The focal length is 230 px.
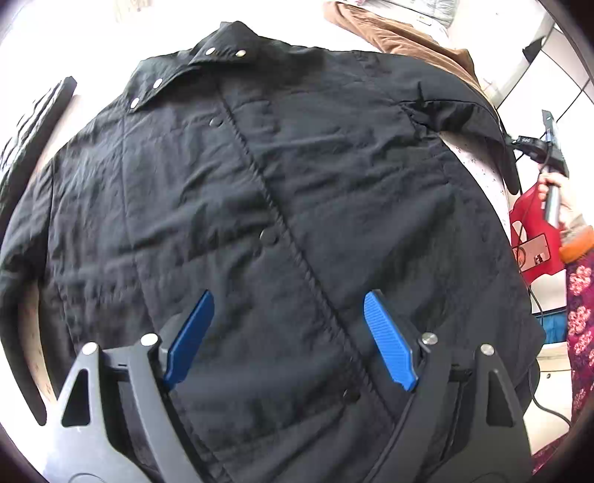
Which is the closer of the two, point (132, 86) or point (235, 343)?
point (235, 343)

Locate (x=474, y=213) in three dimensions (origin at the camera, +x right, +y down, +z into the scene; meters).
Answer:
(0.232, -0.027, 0.215)

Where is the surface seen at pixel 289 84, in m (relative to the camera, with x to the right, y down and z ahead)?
(0.001, -0.217, 0.280)

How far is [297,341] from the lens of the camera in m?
0.171

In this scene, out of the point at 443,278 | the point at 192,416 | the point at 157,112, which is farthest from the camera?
the point at 157,112

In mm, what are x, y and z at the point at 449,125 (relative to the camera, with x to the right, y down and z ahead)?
(253, -172, 262)

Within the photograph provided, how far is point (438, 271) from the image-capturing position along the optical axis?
7.72 inches

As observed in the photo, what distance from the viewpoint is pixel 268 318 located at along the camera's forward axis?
0.179m

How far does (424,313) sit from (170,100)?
412 mm

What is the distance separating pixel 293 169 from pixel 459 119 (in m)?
0.282

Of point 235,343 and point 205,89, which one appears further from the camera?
point 205,89

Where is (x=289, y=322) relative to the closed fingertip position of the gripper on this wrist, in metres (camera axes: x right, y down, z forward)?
(0.001, 0.036, 0.047)

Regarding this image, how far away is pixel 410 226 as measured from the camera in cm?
21.2

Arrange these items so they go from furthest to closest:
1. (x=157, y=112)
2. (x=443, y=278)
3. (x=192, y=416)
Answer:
(x=157, y=112), (x=443, y=278), (x=192, y=416)

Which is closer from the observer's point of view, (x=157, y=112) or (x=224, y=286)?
(x=224, y=286)

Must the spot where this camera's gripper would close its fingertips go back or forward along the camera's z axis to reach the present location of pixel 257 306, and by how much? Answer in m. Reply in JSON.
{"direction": "forward", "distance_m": 0.053}

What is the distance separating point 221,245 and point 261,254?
0.038 metres

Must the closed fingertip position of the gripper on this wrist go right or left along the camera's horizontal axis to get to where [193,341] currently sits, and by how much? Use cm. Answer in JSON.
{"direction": "left", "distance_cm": 4.1}

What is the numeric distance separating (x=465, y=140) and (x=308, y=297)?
1.252 ft

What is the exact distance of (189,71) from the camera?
0.260 m

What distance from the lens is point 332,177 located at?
22.9 cm

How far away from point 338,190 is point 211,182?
130 mm

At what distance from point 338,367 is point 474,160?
38.5cm

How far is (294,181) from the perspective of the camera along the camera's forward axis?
226 mm

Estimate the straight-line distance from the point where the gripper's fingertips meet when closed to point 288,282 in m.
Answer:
0.061

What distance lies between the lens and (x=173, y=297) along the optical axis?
0.181m

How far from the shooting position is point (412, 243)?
8.13 inches
